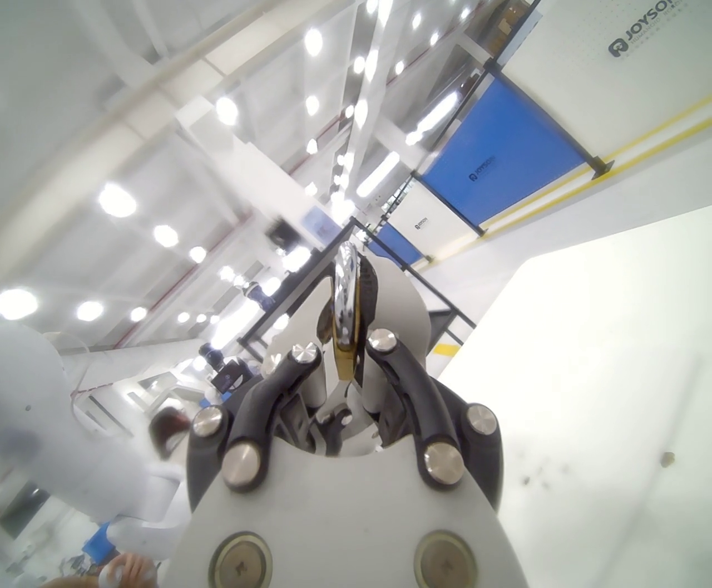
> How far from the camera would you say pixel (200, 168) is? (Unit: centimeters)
Roughly 384.7 cm
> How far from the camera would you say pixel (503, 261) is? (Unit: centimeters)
Roughly 237.0 cm
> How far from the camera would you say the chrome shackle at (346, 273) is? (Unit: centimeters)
Roughly 10.9 cm
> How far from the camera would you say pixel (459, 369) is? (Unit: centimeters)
Roughly 56.7 cm
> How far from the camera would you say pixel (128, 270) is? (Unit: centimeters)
Roughly 418.5 cm
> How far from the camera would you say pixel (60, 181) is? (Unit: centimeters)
Roughly 240.5 cm
